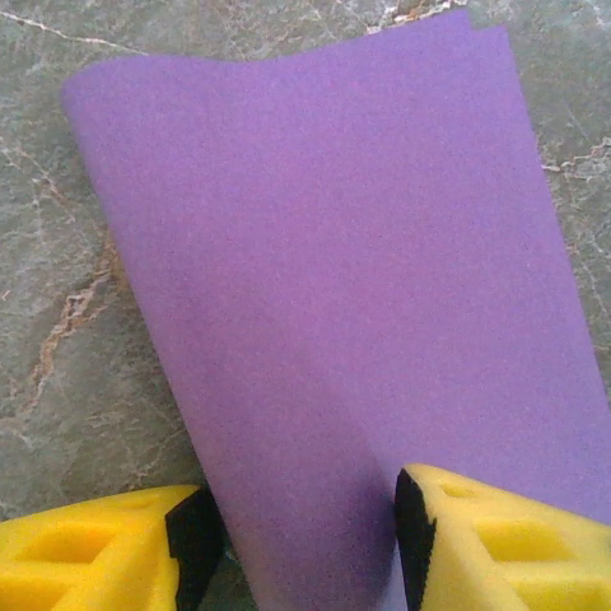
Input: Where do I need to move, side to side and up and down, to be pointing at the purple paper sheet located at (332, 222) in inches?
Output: 0.3 to the right; 1.8 up
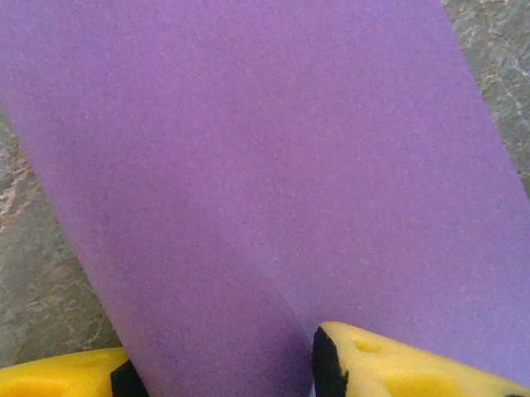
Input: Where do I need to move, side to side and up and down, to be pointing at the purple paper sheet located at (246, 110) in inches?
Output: 0.2 to the right; 1.8 up
